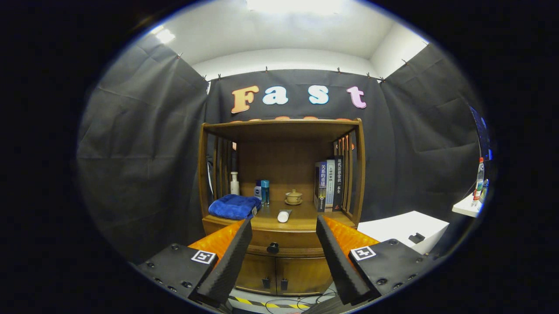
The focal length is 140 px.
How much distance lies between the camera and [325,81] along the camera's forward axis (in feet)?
3.784

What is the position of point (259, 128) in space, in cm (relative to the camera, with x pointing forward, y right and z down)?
(51.4, -8.8, -14.5)

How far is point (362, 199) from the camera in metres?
0.394

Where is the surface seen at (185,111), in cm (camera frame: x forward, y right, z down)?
(97.2, -86.1, -52.1)

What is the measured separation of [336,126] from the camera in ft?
1.526

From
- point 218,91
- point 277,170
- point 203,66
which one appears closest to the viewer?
point 277,170

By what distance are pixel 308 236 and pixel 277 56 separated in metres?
2.082

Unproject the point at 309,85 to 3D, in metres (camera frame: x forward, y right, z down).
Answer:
(1.175, 0.257, -0.852)

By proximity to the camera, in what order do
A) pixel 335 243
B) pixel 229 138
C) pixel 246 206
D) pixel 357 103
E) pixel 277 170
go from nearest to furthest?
pixel 335 243, pixel 246 206, pixel 229 138, pixel 277 170, pixel 357 103

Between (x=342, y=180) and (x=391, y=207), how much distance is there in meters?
0.927

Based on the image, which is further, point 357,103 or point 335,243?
point 357,103

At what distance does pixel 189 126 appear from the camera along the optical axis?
1.035 metres

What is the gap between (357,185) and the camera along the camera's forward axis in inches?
16.38

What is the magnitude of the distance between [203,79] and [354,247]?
6.188 feet

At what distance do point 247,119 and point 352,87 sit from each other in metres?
1.104

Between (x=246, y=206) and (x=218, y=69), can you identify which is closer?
(x=246, y=206)

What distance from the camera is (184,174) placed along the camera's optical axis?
945mm

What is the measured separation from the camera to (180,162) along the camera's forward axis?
0.906 m

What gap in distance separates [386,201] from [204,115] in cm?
200.4

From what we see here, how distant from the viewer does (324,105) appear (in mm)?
1148

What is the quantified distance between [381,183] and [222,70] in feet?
7.652

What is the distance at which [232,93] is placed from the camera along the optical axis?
1288mm

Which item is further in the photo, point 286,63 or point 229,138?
point 286,63
